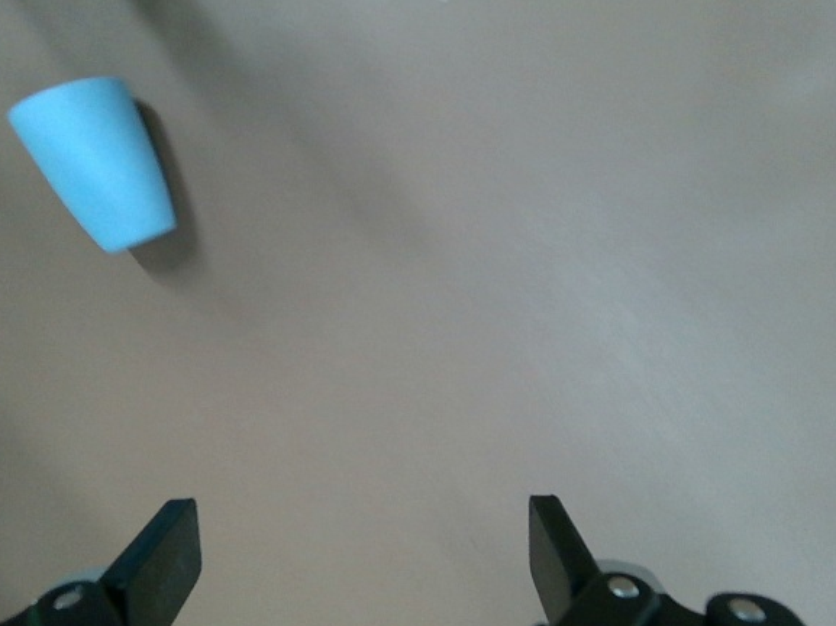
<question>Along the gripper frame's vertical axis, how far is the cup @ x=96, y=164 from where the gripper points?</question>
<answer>Up 12.7cm</answer>
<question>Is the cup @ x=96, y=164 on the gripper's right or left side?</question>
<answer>Left</answer>
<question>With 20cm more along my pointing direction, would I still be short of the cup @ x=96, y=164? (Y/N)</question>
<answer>Y</answer>
